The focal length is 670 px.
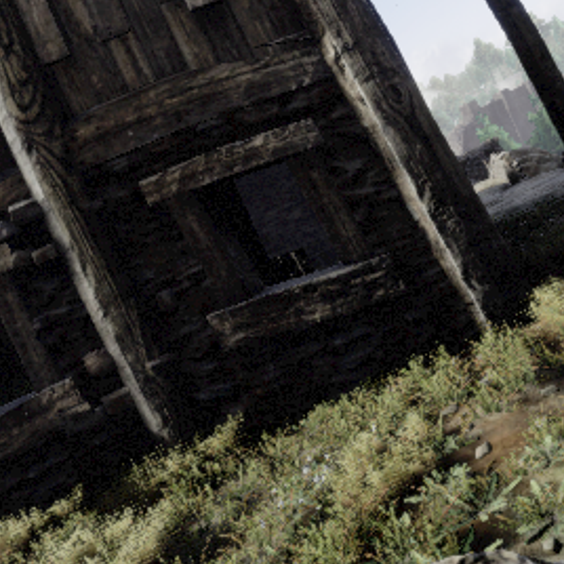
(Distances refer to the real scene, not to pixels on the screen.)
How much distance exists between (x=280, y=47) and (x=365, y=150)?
39.1 inches

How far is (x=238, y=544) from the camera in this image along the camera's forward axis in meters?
3.87

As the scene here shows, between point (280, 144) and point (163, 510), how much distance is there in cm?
242

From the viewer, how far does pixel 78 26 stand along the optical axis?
5.25 metres

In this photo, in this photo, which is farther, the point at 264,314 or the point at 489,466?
the point at 264,314

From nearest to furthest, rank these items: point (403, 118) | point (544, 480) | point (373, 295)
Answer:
1. point (544, 480)
2. point (403, 118)
3. point (373, 295)

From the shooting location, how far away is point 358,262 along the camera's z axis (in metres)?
5.11

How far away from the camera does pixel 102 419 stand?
555 centimetres

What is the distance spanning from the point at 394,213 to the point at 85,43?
269 centimetres

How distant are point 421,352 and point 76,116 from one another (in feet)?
10.3

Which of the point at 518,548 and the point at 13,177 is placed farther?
the point at 13,177

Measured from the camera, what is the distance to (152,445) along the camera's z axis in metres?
5.55

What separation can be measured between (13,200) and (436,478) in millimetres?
3891

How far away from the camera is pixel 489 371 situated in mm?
3927

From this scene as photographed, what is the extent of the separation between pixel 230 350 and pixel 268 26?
242 cm

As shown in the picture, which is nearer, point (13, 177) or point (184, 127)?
point (184, 127)

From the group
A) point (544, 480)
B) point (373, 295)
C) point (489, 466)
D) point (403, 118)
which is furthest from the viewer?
point (373, 295)

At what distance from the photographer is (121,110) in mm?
5231

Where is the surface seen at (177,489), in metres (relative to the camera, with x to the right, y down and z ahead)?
(-0.59, 1.23, 4.75)

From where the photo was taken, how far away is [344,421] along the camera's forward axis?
441 cm

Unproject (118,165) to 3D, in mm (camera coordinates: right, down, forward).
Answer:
(-1192, -926, 5362)

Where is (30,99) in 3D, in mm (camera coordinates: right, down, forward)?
(-1831, -1403, 5327)

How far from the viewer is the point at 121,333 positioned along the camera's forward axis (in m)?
5.38
